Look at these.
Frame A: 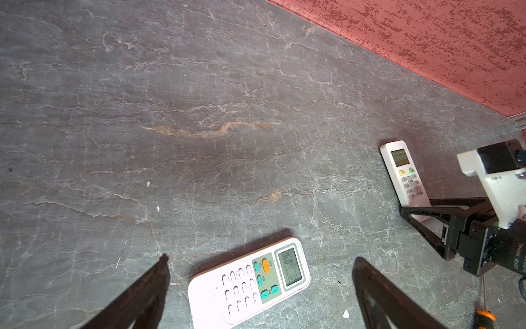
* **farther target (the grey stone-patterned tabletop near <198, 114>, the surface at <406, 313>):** the grey stone-patterned tabletop near <198, 114>
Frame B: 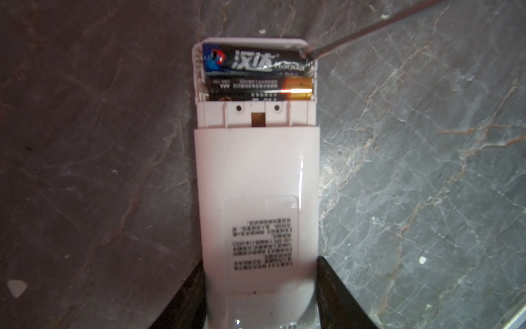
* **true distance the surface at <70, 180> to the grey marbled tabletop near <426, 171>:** 0.18 m
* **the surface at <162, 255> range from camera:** 0.09 m
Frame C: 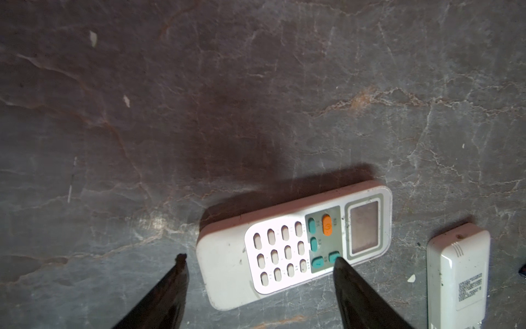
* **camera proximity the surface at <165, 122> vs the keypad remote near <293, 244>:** the surface at <165, 122>
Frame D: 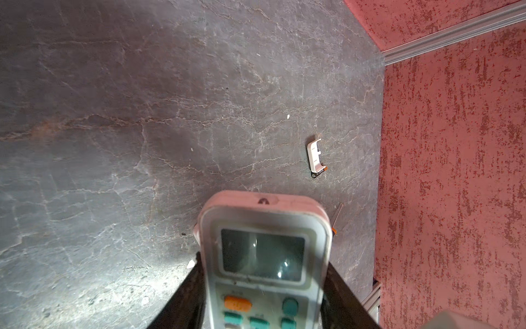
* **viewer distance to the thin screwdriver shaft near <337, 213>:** 0.43 m
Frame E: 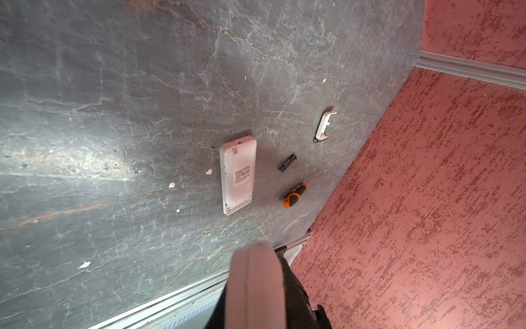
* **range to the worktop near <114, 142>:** 0.16 m
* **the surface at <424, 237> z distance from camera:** 0.60 m
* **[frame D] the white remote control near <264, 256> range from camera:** 0.08 m
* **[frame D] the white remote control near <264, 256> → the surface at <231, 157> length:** 0.18 m
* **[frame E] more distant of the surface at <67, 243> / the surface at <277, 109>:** the surface at <277, 109>
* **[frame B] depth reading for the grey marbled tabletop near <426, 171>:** 0.10 m
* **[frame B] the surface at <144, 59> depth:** 0.08 m
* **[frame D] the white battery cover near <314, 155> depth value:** 0.36 m
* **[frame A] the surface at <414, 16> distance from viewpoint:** 0.37 m
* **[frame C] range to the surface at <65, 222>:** 0.10 m
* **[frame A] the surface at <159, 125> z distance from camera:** 0.24 m
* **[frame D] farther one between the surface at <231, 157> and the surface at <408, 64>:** the surface at <408, 64>
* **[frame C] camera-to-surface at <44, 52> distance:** 0.09 m
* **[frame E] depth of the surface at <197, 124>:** 0.20 m
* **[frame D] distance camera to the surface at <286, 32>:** 0.30 m
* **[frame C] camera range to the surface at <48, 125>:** 0.09 m
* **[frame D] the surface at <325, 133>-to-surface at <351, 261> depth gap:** 0.10 m
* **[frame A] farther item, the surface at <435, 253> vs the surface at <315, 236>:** the surface at <435, 253>
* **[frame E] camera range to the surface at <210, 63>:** 0.18 m
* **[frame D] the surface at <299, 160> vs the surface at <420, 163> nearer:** the surface at <299, 160>
